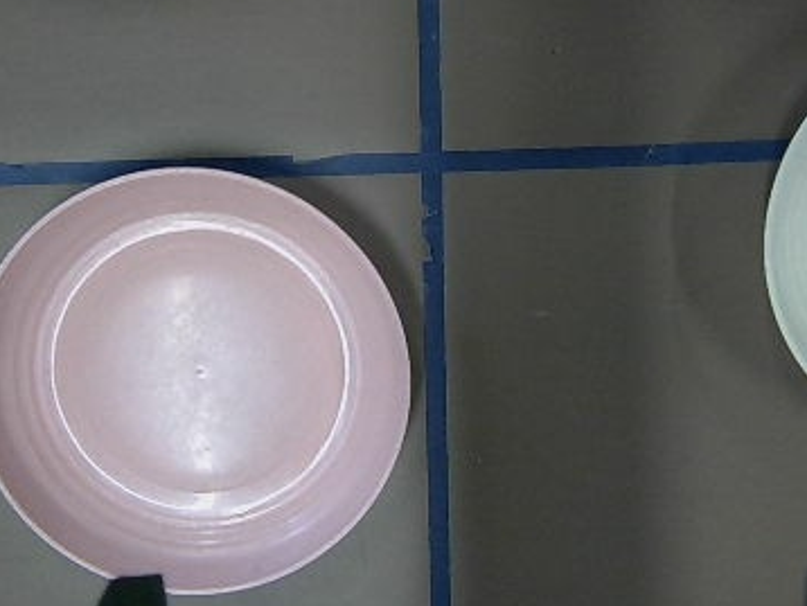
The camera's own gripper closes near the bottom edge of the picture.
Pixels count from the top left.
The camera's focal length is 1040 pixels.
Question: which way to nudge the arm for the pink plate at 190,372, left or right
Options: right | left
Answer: left

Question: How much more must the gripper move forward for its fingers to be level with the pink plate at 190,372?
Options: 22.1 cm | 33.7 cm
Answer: 33.7 cm

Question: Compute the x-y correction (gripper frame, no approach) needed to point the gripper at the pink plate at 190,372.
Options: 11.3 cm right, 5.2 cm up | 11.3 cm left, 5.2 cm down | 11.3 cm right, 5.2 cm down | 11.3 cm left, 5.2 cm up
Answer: 11.3 cm left, 5.2 cm down

